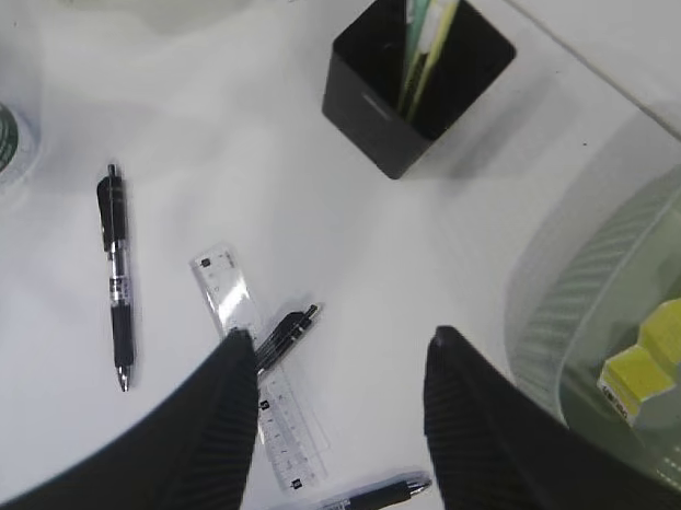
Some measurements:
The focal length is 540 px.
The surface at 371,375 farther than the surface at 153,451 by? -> The gap is 290 millimetres.
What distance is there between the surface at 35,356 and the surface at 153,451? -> My estimate is 324 millimetres.
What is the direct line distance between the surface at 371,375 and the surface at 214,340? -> That's roughly 107 millimetres.
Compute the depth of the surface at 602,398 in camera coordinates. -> The camera is 374 millimetres from the surface at 602,398.
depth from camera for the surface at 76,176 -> 361 millimetres from the camera.
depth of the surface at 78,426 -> 347 millimetres or so.
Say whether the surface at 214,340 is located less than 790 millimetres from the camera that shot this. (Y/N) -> Y
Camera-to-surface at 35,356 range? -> Looks like 349 millimetres.
